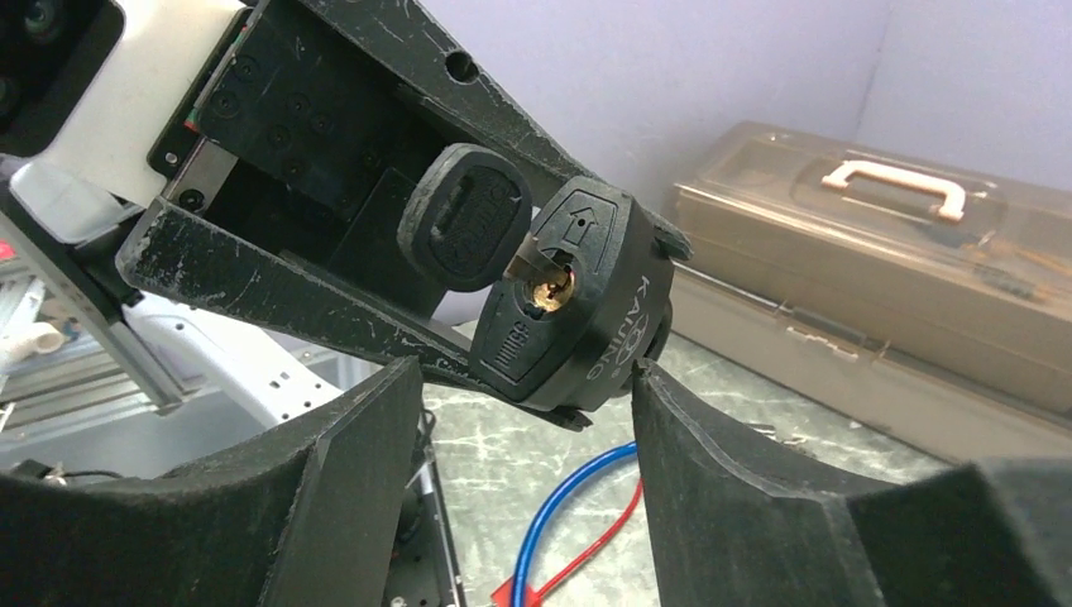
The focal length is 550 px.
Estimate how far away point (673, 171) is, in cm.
75.0
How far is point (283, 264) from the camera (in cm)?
14.1
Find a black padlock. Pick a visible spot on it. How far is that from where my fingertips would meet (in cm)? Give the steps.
Where the fingertips would meet: pixel (524, 370), depth ~ 14.9 cm
Black padlock: pixel (568, 331), depth ~ 12.5 cm
Forward = object depth - fingertip depth = 12.5 - 14.9 = -2.4 cm
Right of the fingertips ~ 1.1 cm
Down from the fingertips ~ -1.2 cm
Total distance = sqrt(forward**2 + right**2 + down**2) = sqrt((-2.4)**2 + 1.1**2 + (-1.2)**2) = 2.9 cm
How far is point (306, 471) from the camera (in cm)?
7.7
